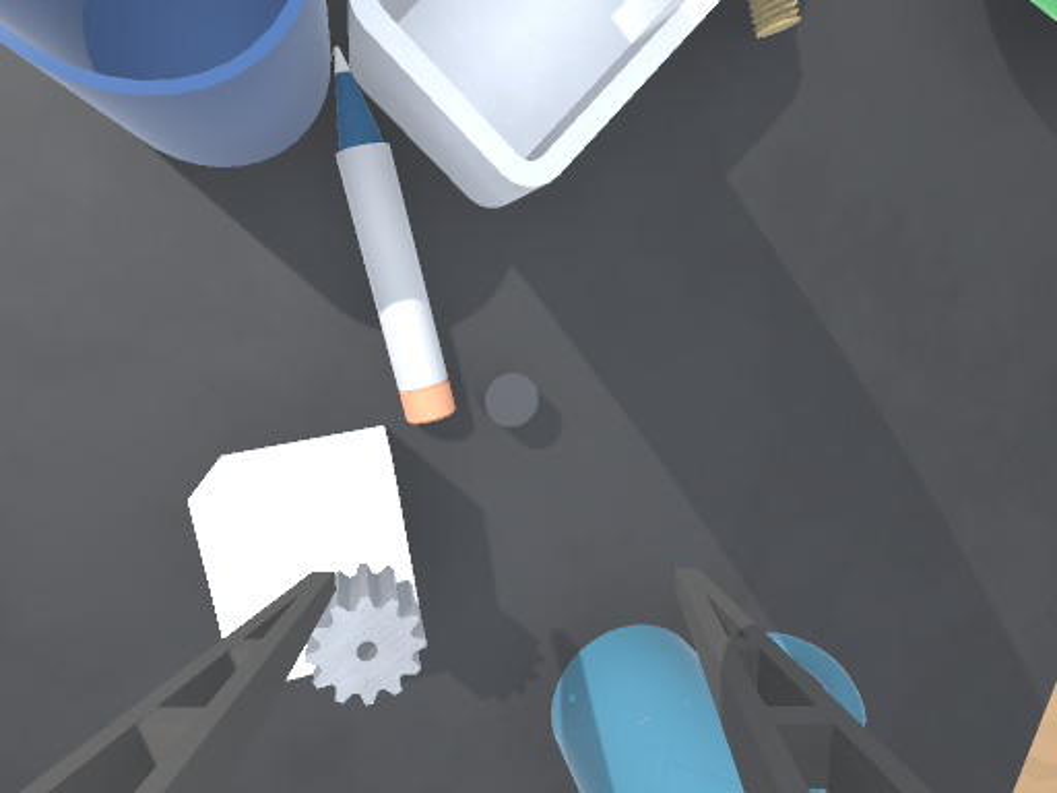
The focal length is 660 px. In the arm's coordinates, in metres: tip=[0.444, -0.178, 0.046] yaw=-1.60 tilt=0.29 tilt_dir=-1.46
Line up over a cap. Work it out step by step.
Cap: pixel (506, 395)
Where the gripper would land: (432, 441)
Error right in the picture ≈ 0.024 m
Error up in the picture ≈ 0.021 m
Picture right, in the arm's axes = (cos(yaw), sin(yaw)) = (cos(-1.60), sin(-1.60)) = (-0.029, -1.000)
Picture up, in the arm's axes = (-sin(yaw), cos(yaw)) = (1.000, -0.029)
Move = error right × picture right + error up × picture up = 0.024 × (-0.029, -1.000) + 0.021 × (1.000, -0.029) = (0.020, -0.025) m
Target = tip + move = (0.444, -0.178) + (0.020, -0.025) = (0.464, -0.203) m
Length of the move = √(0.020² + (-0.025)²) = 0.032 m
Lined up already (within 0.02 m)? 0.032 ≥ 0.02, so no
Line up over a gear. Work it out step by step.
Gear: pixel (366, 622)
Where the gripper would land: (432, 441)
Error right in the picture ≈ -0.029 m
Error up in the picture ≈ -0.032 m
Picture right, in the arm's axes = (cos(yaw), sin(yaw)) = (cos(-1.60), sin(-1.60)) = (-0.029, -1.000)
Picture up, in the arm's axes = (-sin(yaw), cos(yaw)) = (1.000, -0.029)
Move = error right × picture right + error up × picture up = -0.029 × (-0.029, -1.000) + (-0.032) × (1.000, -0.029) = (-0.031, 0.030) m
Target = tip + move = (0.444, -0.178) + (-0.031, 0.030) = (0.413, -0.148) m
Length of the move = √((-0.031)² + 0.030²) = 0.043 m
Lined up already (within 0.02 m)? 0.043 ≥ 0.02, so no
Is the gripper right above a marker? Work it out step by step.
Marker: pixel (389, 255)
Where the gripper would land: (432, 441)
Error right in the picture ≈ -0.014 m
Error up in the picture ≈ 0.071 m
Picture right, in the arm's axes = (cos(yaw), sin(yaw)) = (cos(-1.60), sin(-1.60)) = (-0.029, -1.000)
Picture up, in the arm's axes = (-sin(yaw), cos(yaw)) = (1.000, -0.029)
Move = error right × picture right + error up × picture up = -0.014 × (-0.029, -1.000) + 0.071 × (1.000, -0.029) = (0.071, 0.012) m
Target = tip + move = (0.444, -0.178) + (0.071, 0.012) = (0.515, -0.166) m
Length of the move = √(0.071² + 0.012²) = 0.072 m
Lined up (within 0.02 m)? 0.072 ≥ 0.02, so no
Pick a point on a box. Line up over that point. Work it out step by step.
Box: pixel (298, 521)
Where the gripper would land: (432, 441)
Error right in the picture ≈ -0.047 m
Error up in the picture ≈ -0.008 m
Picture right, in the arm's axes = (cos(yaw), sin(yaw)) = (cos(-1.60), sin(-1.60)) = (-0.029, -1.000)
Picture up, in the arm's axes = (-sin(yaw), cos(yaw)) = (1.000, -0.029)
Move = error right × picture right + error up × picture up = -0.047 × (-0.029, -1.000) + (-0.008) × (1.000, -0.029) = (-0.007, 0.047) m
Target = tip + move = (0.444, -0.178) + (-0.007, 0.047) = (0.437, -0.131) m
Length of the move = √((-0.007)² + 0.047²) = 0.048 m
Lined up already (within 0.02 m)? 0.048 ≥ 0.02, so no
